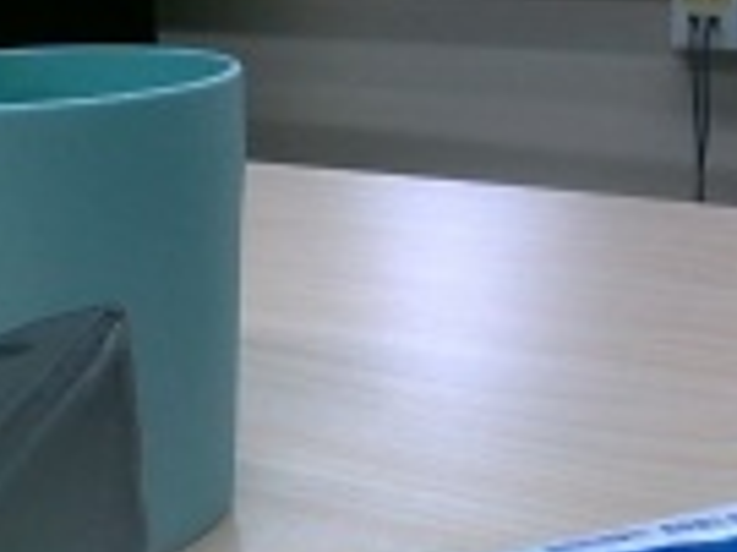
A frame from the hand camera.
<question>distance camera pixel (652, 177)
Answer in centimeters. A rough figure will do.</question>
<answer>153cm</answer>
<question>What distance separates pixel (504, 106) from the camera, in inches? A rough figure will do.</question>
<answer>63in</answer>
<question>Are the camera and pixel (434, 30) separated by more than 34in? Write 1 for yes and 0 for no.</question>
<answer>1</answer>
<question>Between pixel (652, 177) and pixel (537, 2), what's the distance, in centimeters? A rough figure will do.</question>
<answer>27cm</answer>
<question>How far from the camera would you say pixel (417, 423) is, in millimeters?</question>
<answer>319mm</answer>
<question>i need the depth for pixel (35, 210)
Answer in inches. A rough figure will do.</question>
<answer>9in</answer>
